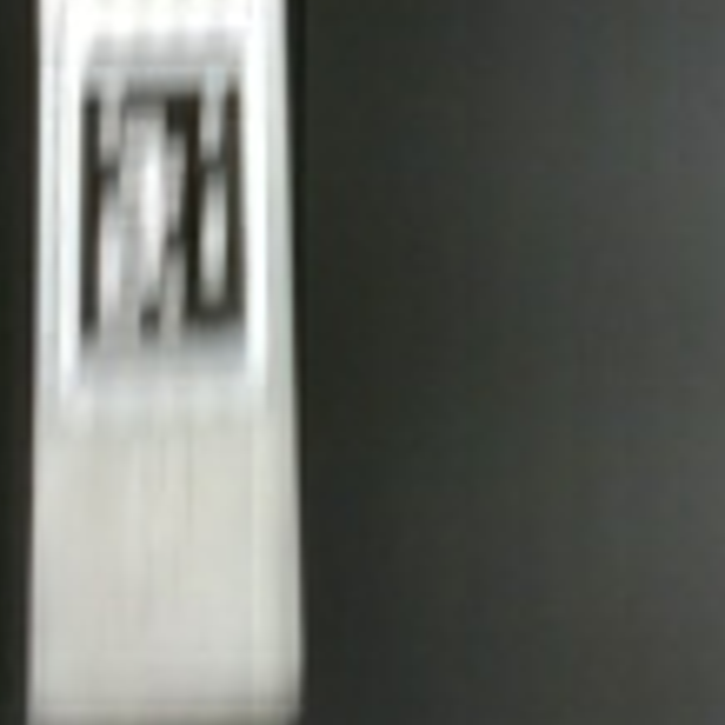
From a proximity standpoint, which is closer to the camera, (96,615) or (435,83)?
(96,615)

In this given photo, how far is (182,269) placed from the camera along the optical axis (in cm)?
12.2

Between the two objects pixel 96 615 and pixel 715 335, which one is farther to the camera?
pixel 715 335

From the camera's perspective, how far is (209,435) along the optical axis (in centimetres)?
11.9

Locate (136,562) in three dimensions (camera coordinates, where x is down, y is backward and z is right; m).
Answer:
(0.013, -0.116, -0.025)

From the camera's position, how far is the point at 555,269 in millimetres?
159

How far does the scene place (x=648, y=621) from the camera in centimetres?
15.4

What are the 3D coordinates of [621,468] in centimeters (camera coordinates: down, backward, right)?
(0.8, -15.6, 3.7)

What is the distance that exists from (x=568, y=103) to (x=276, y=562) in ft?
0.23

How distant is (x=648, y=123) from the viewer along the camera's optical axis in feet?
0.54

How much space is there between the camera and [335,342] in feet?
0.51

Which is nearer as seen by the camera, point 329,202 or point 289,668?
point 289,668

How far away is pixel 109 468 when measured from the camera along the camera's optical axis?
11.7 cm

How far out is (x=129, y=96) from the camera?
0.12 m

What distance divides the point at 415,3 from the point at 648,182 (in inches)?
1.50

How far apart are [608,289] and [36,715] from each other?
0.296 ft

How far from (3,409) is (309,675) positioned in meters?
0.05

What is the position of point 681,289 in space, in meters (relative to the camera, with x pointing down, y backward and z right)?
(-0.006, -0.161, 0.047)

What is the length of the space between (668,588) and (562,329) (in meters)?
0.03

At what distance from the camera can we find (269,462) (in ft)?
0.39
